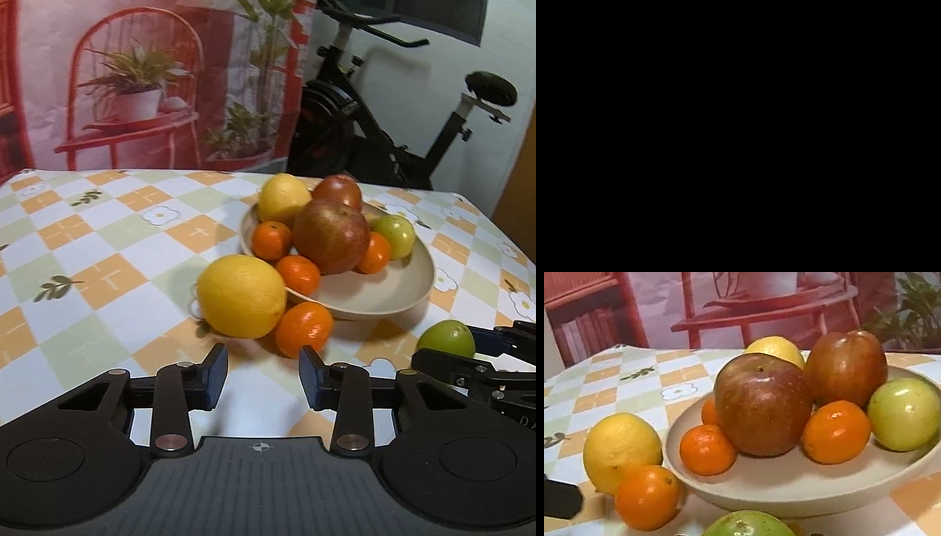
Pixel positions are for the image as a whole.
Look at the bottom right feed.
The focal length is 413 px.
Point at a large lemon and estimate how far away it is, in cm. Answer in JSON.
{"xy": [621, 448], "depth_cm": 24.5}
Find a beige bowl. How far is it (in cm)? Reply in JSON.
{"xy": [879, 492], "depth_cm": 19.7}
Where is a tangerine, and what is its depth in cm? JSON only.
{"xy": [648, 498], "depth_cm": 22.3}
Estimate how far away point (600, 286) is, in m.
0.832
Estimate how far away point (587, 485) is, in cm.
29.8
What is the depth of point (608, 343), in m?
0.895
